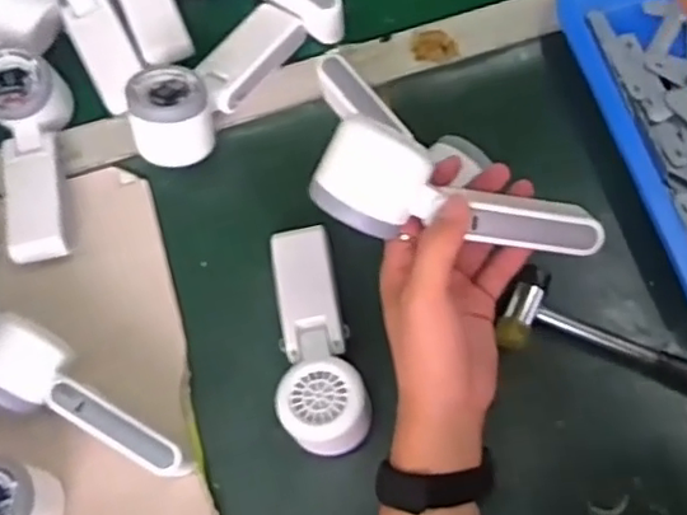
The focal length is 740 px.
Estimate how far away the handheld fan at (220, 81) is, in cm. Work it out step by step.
Edge pixels: (132, 133), (306, 36)
Actual size ≈ 15.6 cm
Size in pixels = √((306 - 132)² + (133 - 36)²) = 199 px
Distance = focal length × actual size / size in pixels = 740 × 15.6 / 199 = 58.0 cm
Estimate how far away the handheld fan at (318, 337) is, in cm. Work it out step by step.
Edge pixels: (281, 231), (337, 456)
Actual size ≈ 16.2 cm
Size in pixels = √((337 - 281)² + (456 - 231)²) = 232 px
Distance = focal length × actual size / size in pixels = 740 × 16.2 / 232 = 51.7 cm
